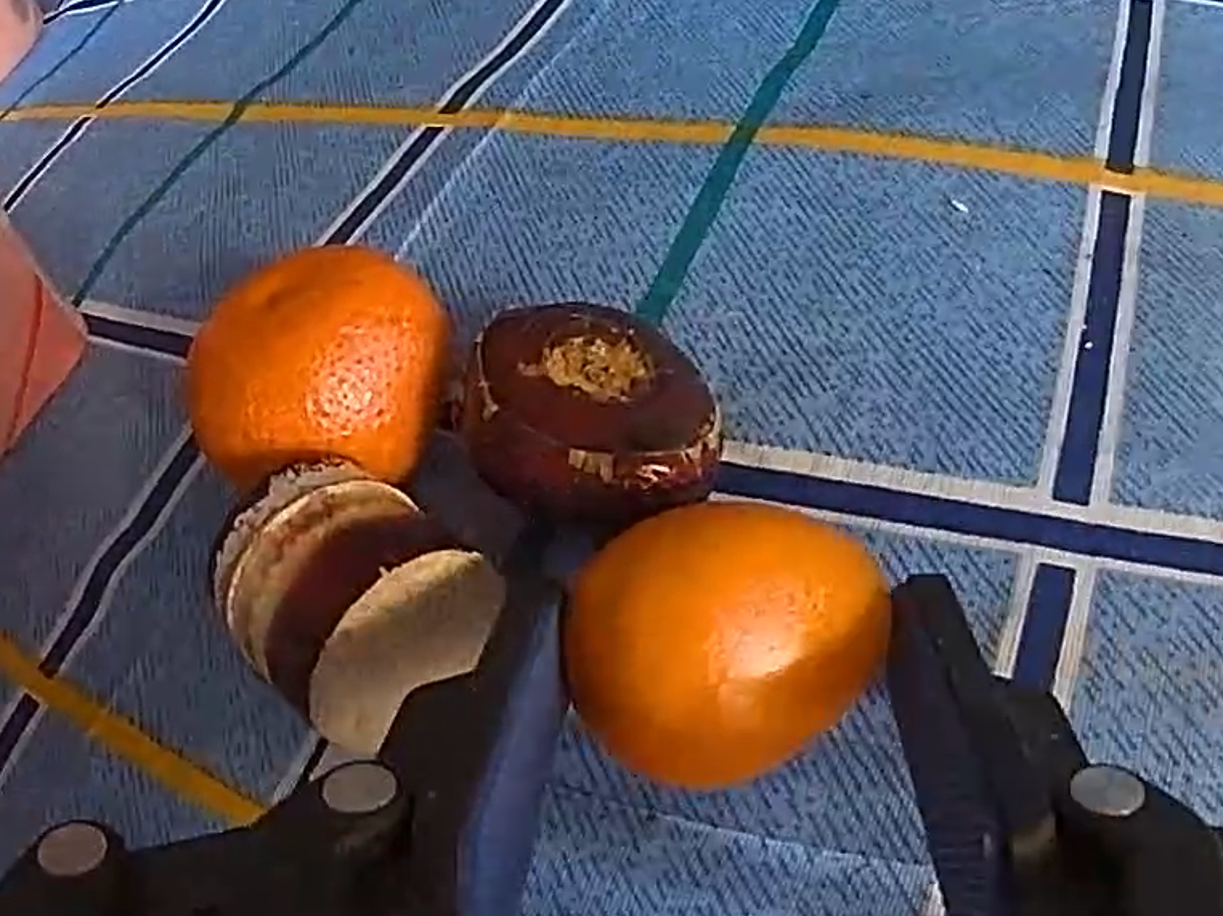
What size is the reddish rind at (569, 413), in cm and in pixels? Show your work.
Real size ≈ 3.6 cm
Endpoints: (463, 413), (719, 413)
Size in pixels = 719 − 463 = 256 px
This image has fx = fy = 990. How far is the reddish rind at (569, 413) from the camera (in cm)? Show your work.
Depth = focal length × real size ÷ size in pixels = 990 × 3.6 ÷ 256 = 13.9 cm
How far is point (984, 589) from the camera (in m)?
0.13
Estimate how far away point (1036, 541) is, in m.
0.13
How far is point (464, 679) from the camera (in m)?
0.09
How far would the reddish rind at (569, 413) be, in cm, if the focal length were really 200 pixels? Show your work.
Depth = focal length × real size ÷ size in pixels = 200 × 3.6 ÷ 256 = 2.8 cm
